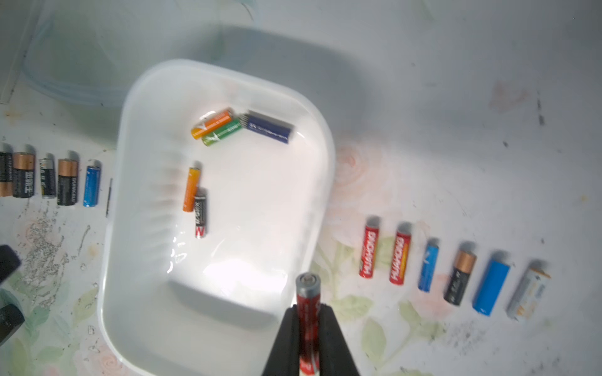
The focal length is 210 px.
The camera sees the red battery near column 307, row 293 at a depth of 8.1 centimeters.
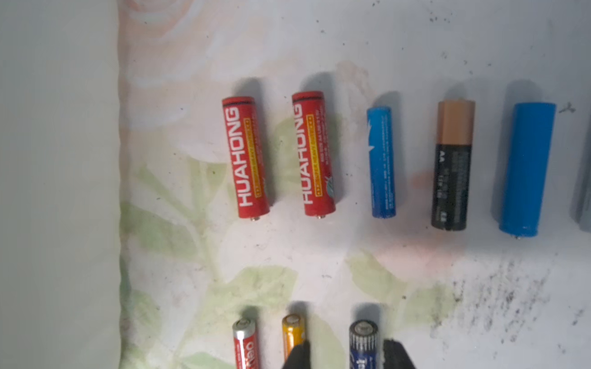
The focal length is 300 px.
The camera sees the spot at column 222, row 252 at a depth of 15.3 centimeters.
